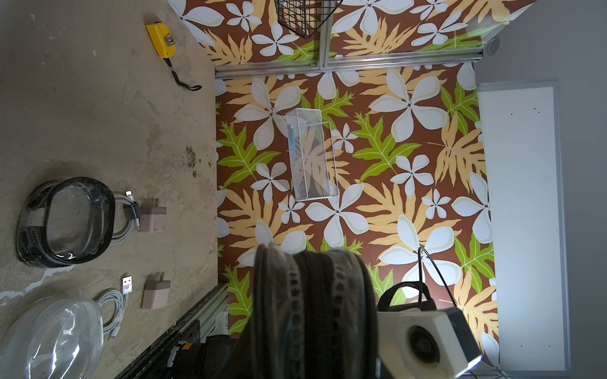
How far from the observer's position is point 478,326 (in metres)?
0.71

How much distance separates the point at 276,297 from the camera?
0.06 m

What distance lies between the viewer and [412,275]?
728 mm

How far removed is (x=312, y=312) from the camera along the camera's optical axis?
0.07 meters

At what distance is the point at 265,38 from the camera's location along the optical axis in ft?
2.17

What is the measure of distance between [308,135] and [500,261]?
784 mm

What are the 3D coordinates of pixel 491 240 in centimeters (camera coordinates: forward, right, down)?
(72.6, 65.0, 16.9)

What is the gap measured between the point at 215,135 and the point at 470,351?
2.485ft

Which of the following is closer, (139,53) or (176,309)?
(139,53)

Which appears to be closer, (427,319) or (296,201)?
(427,319)

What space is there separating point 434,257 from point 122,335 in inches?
33.13

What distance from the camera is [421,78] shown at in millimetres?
778

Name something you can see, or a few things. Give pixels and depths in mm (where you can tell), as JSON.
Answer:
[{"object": "pink plug", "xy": [152, 214], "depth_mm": 396}, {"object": "coiled cable", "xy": [125, 213]}]

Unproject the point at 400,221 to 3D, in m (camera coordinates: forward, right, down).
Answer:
(0.741, 0.345, 0.111)

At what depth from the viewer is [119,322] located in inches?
13.65

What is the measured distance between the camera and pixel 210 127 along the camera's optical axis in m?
0.69

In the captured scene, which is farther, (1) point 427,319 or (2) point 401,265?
(2) point 401,265

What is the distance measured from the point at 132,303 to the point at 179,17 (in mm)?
624
